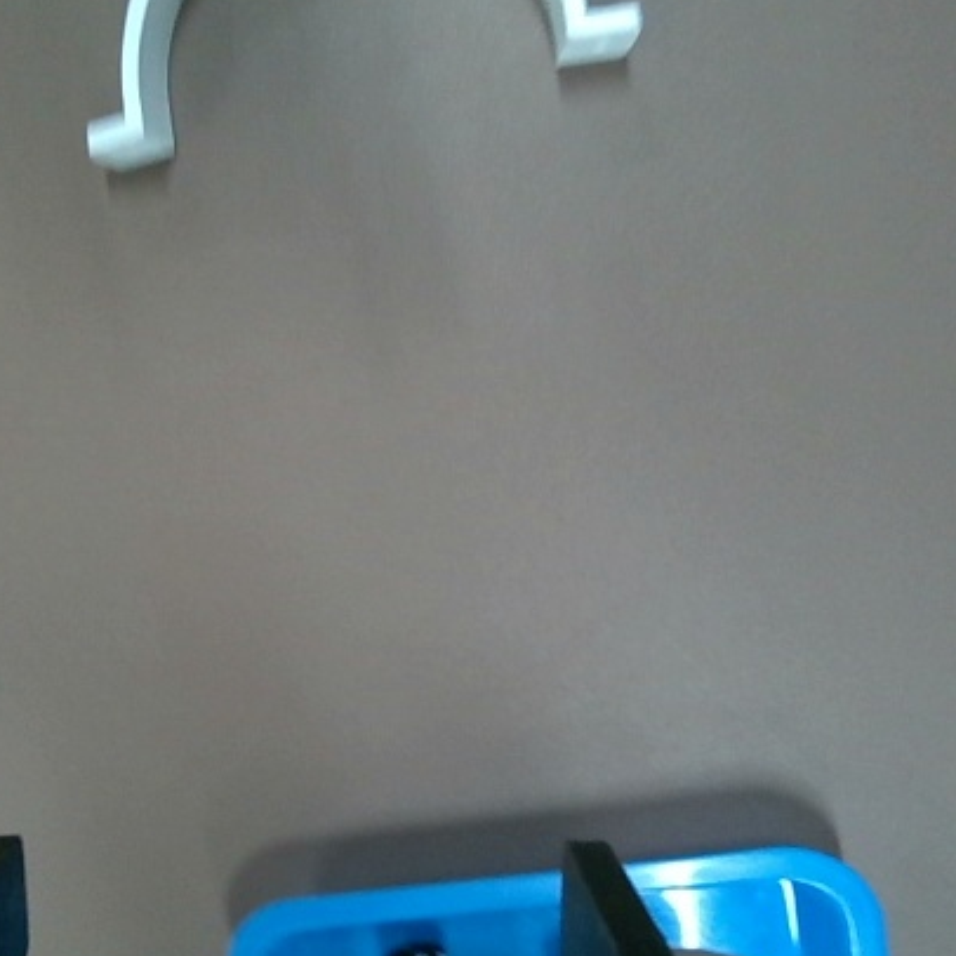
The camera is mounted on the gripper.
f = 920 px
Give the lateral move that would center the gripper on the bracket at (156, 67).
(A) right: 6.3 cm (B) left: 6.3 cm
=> B
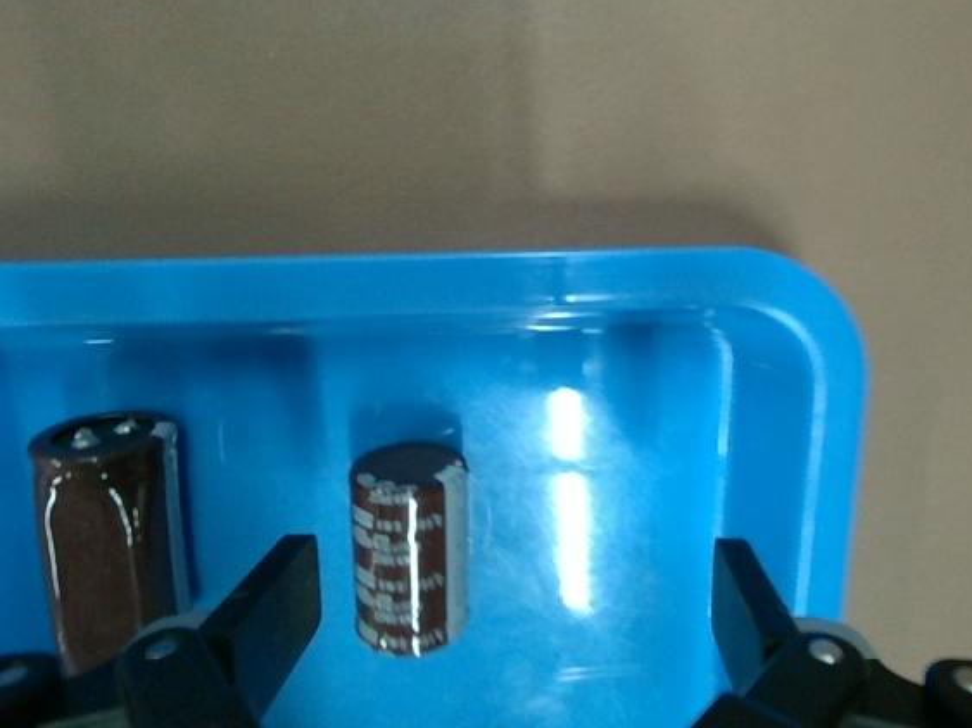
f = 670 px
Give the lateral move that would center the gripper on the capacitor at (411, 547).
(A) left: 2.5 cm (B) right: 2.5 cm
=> A
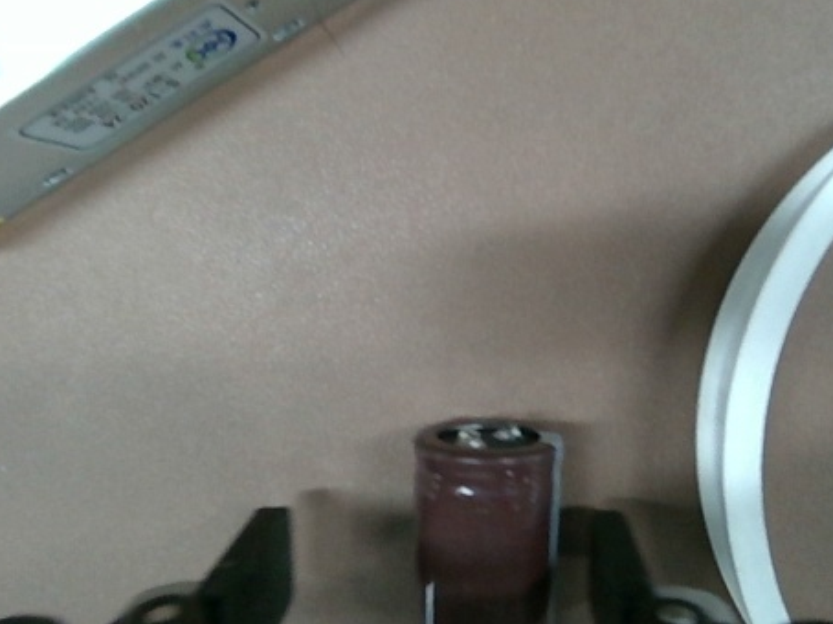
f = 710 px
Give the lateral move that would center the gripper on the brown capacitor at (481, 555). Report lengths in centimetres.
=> Right: 1.0 cm.
